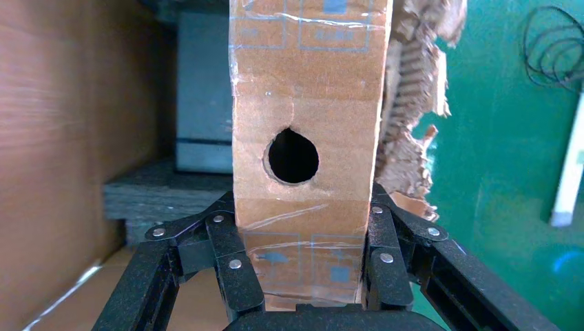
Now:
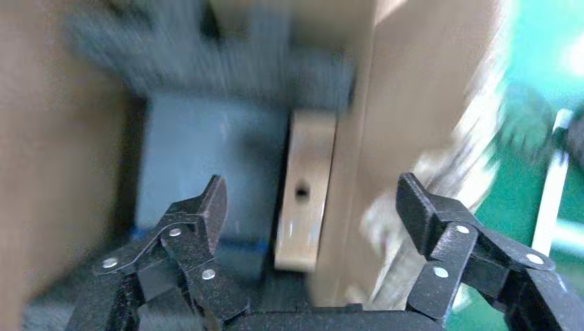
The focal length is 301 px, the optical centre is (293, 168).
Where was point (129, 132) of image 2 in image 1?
[169, 61]
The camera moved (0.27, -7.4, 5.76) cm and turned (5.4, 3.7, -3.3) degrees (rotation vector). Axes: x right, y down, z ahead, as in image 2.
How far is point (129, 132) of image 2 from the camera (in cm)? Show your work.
In image 1: (169, 61)
Lens distortion: small
Without the rotation = (169, 61) rotated by (-5.4, -3.7, 3.3) degrees = (155, 82)
Parallax in y = 82 − 132 = -50 px
Pixels from centre = 82 − 168 = -86 px
Depth = (focal length × move down − pixels from centre × move ahead) ÷ parallax = (301 × (-7.4) − (-86) × 5.76) ÷ (-50) = (-2227.4 − (-495.36)) ÷ (-50) = -1732.04 ÷ (-50) = 34.6 cm
